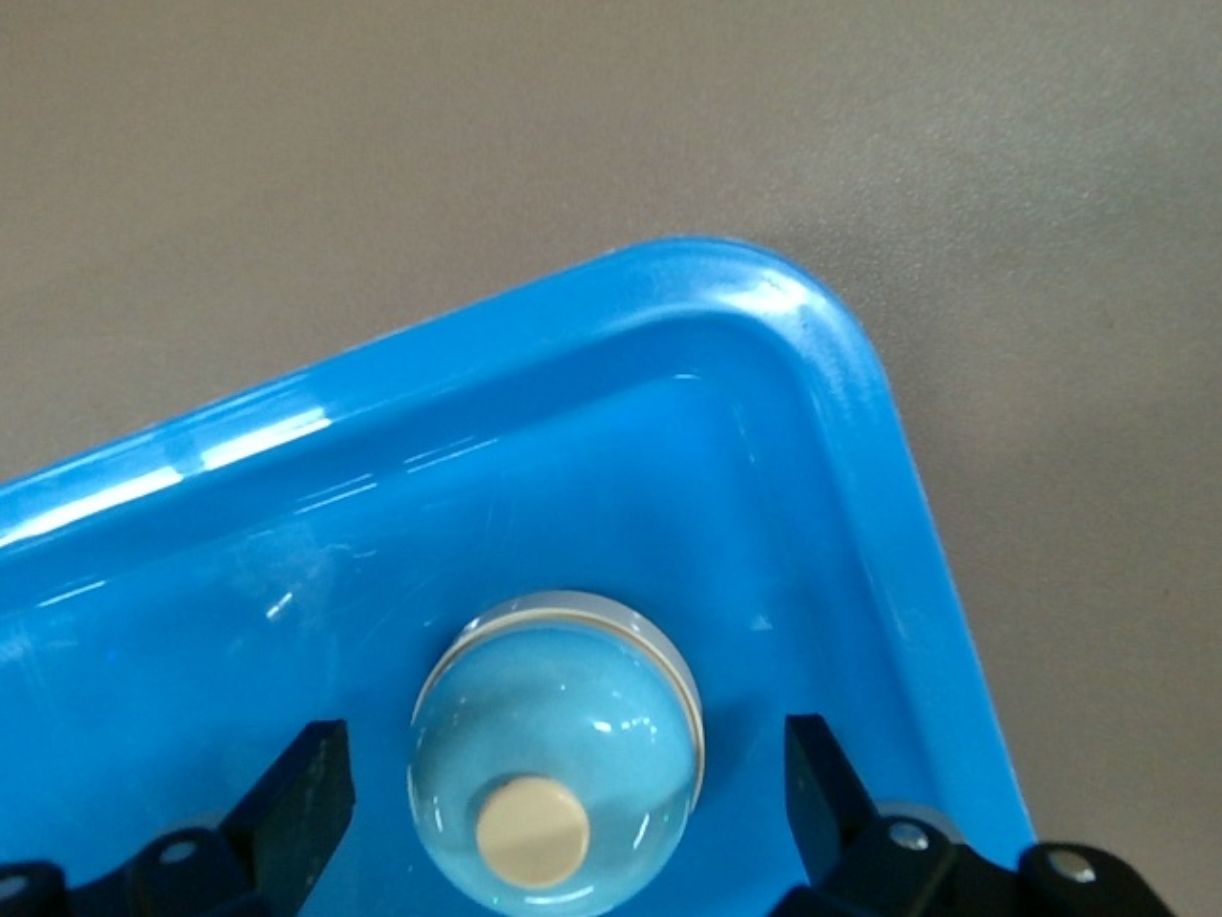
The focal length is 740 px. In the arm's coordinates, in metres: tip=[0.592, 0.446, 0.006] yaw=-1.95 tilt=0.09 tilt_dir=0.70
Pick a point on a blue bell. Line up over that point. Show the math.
Blue bell: at (560, 744)
Going straight down, the gripper lands at: (567, 730)
Error right in the image ≈ 0.003 m
Error up in the image ≈ 0.010 m
Image right, in the arm's axes = (cos(yaw), sin(yaw)) = (cos(-1.95), sin(-1.95)) = (-0.370, -0.929)
Image up, in the arm's axes = (-sin(yaw), cos(yaw)) = (0.929, -0.370)
Move = error right * image right + error up * image up = 0.003 * (-0.370, -0.929) + 0.010 * (0.929, -0.370) = (0.008, -0.006) m
Target = tip + move = (0.592, 0.446) + (0.008, -0.006) = (0.600, 0.440) m
Distance to move = sqrt(0.008^2 + (-0.006)^2) = 0.010 m
Lined up before the move (within 0.02 m)? 0.010 < 0.02, so yes
